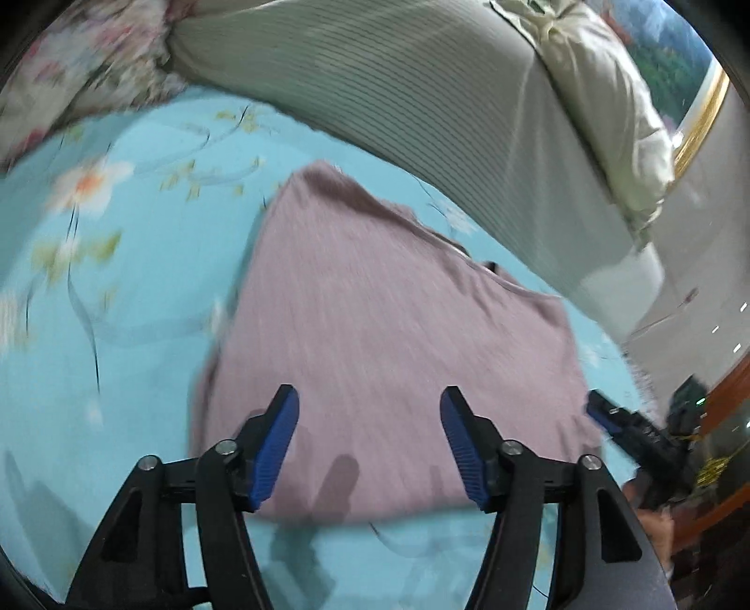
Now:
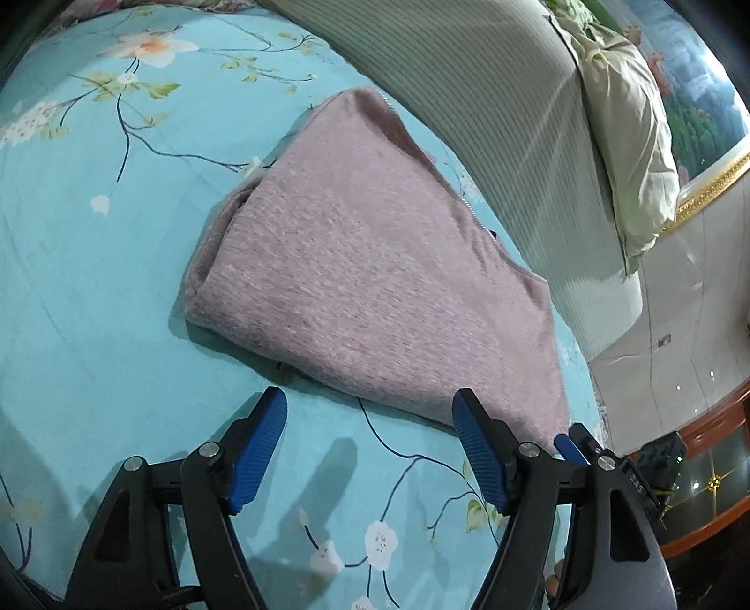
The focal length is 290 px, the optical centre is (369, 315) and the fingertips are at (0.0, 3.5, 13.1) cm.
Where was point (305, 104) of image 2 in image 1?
[258, 201]
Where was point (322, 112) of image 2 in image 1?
[274, 214]
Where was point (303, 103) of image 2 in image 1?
[255, 201]
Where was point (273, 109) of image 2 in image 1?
[223, 225]
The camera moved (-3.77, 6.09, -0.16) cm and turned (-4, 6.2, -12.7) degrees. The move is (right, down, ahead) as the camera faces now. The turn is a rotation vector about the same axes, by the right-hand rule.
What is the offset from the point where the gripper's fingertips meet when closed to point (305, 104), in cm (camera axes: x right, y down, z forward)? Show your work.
Same point in image 1: (258, 201)
Lens distortion: too large to triangulate
Depth ~ 21.8 cm
Right of the camera ~ -6.1 cm
Down from the camera ~ -20.1 cm
Offset = (right, down, depth) - fingertips = (-6.1, -20.1, 21.8) - (0.0, 3.5, 13.1) = (-6.1, -23.6, 8.7) cm
Is that point where the fingertips would close? no
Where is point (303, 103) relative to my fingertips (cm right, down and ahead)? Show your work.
Same point in image 1: (255, 201)
Lens distortion: too large to triangulate
Depth ~ 21.7 cm
Right of the camera ~ -6.2 cm
Down from the camera ~ -20.2 cm
Offset = (right, down, depth) - fingertips = (-6.2, -20.2, 21.7) - (0.0, 3.5, 13.1) = (-6.2, -23.7, 8.6) cm
Is that point where the fingertips would close? no
